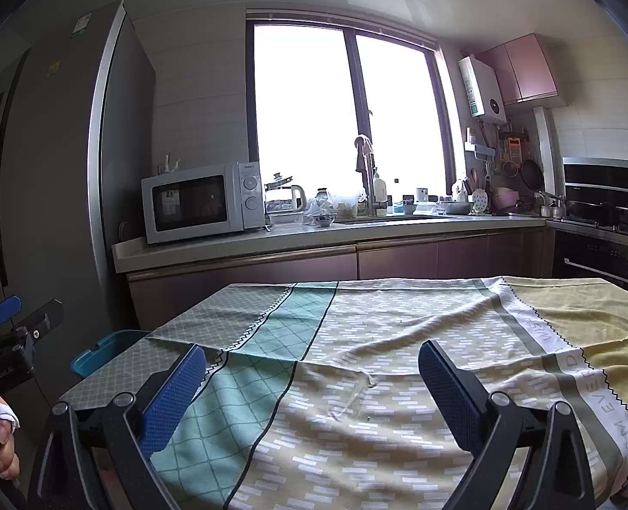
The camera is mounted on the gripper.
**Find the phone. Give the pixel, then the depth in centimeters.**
I can't tell, because I don't see any phone.

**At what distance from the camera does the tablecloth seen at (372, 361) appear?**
It's 25.6 centimeters away.

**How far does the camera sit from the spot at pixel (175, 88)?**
102.7 centimeters, roughly.

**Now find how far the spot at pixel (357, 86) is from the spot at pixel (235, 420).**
Looks like 176.7 centimeters.

